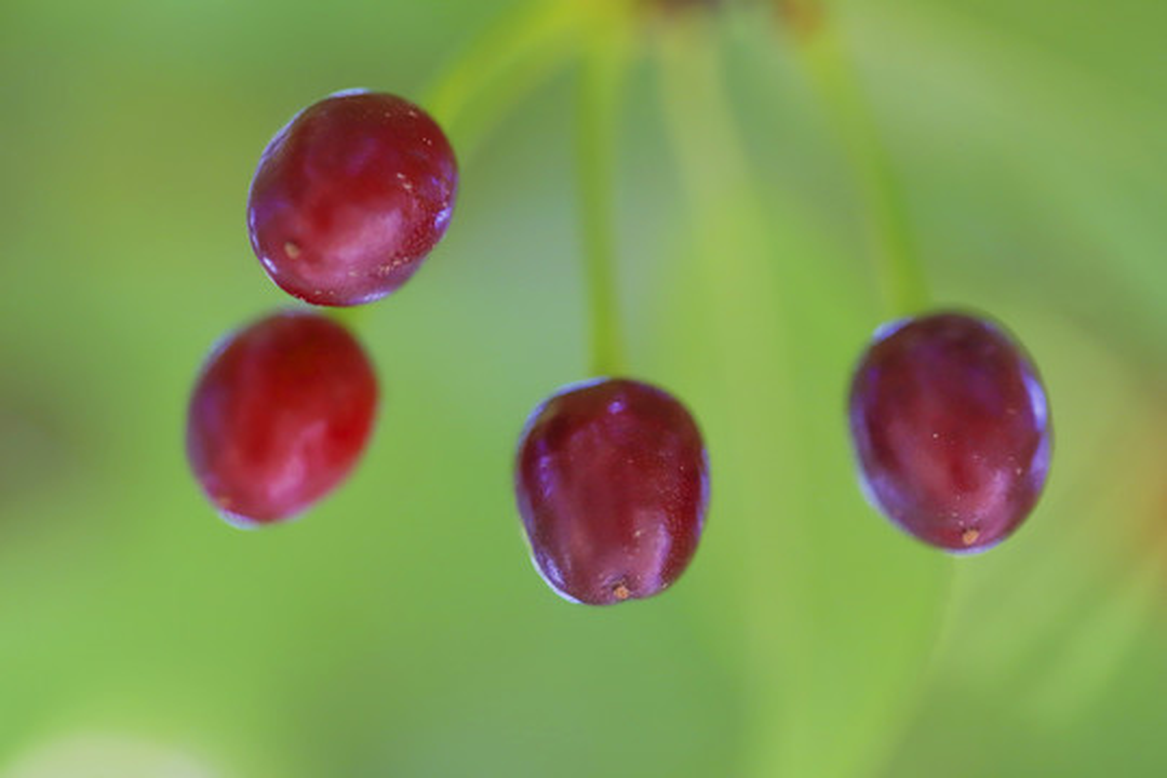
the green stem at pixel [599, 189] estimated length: 1.7 centimetres
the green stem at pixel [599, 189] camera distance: 10.2 centimetres
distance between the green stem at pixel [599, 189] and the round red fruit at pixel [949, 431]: 2.4 centimetres
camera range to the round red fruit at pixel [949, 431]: 8.6 centimetres
